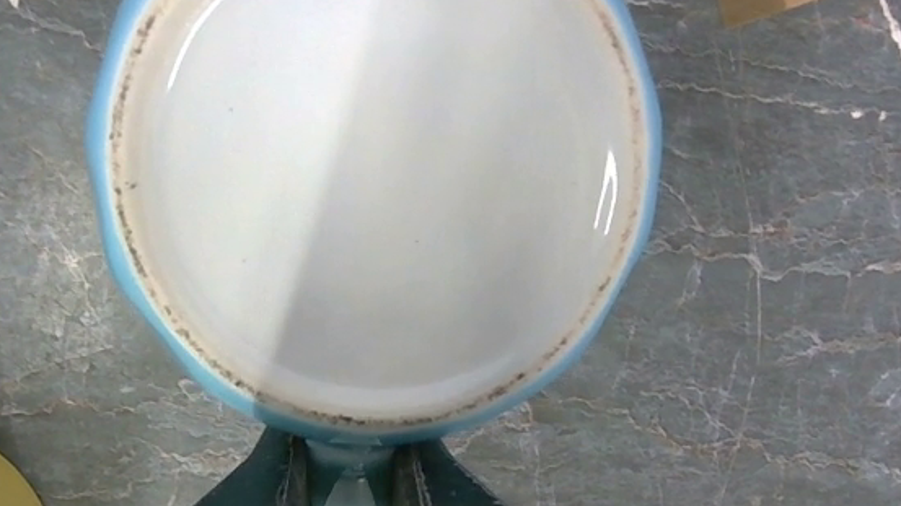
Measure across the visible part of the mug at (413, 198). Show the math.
Actual span ≈ 7.4 cm
Opposite edges: (96, 198), (654, 198)
Span in the image = 654 - 96 = 558 px
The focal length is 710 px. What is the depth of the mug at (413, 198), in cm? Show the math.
Depth = focal length × actual span / span in the image = 710 × 7.4 / 558 = 9.4 cm
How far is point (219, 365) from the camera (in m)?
0.096
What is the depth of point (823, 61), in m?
0.178
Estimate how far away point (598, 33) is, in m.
0.092
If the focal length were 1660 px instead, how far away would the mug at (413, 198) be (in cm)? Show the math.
Depth = focal length × actual span / span in the image = 1660 × 7.4 / 558 = 22.0 cm
